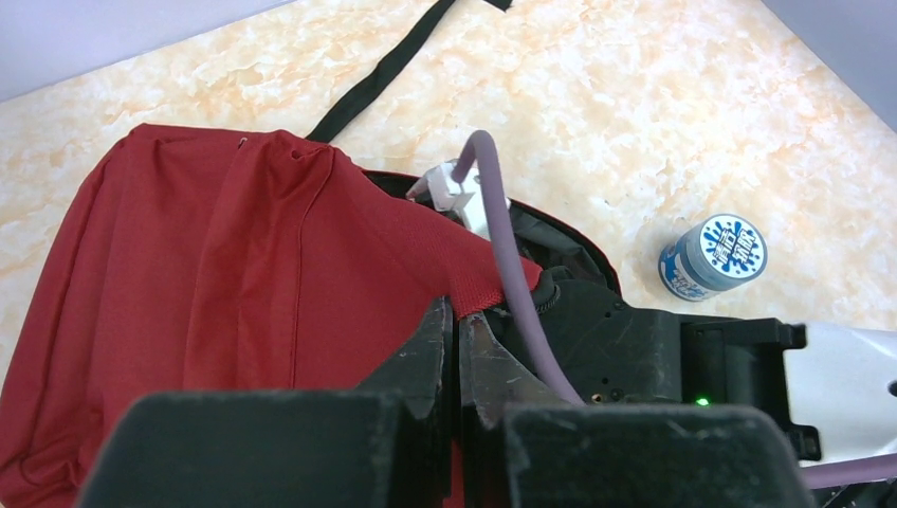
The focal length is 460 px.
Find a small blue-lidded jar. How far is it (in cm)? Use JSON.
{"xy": [714, 259], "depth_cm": 39.2}
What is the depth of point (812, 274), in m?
0.473
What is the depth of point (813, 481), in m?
0.180
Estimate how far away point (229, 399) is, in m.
0.034
